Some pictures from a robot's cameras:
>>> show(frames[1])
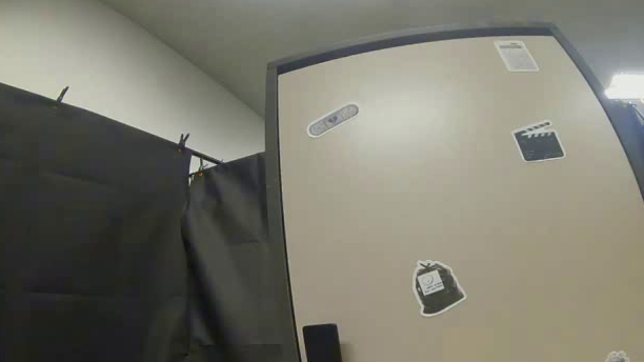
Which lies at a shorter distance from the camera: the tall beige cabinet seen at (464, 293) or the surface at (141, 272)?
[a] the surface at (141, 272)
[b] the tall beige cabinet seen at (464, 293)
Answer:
b
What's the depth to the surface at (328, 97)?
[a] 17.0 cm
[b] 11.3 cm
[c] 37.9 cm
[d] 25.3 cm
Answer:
c
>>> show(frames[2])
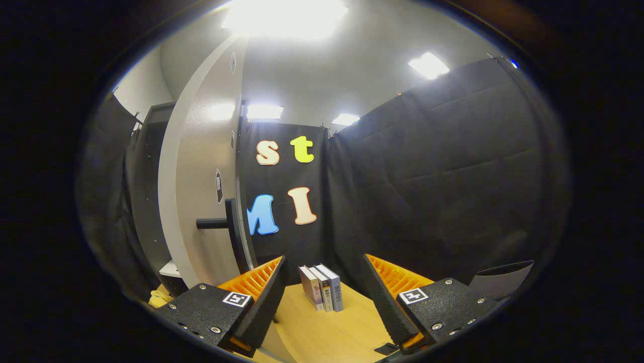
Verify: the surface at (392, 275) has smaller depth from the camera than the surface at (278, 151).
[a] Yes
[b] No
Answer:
a
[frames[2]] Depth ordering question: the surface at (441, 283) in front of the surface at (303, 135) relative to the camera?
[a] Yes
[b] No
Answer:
a
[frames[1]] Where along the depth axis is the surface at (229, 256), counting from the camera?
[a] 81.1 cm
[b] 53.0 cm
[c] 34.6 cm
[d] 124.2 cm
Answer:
d
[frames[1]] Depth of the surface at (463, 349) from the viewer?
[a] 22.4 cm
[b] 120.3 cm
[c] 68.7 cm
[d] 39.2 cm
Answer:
a
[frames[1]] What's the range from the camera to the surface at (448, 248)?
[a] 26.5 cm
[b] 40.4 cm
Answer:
a
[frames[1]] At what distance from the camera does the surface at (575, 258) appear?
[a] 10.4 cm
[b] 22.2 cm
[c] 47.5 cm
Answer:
b
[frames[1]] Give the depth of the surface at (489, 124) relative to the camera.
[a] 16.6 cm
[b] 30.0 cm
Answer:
b
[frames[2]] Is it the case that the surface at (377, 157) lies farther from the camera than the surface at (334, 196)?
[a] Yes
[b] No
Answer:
b
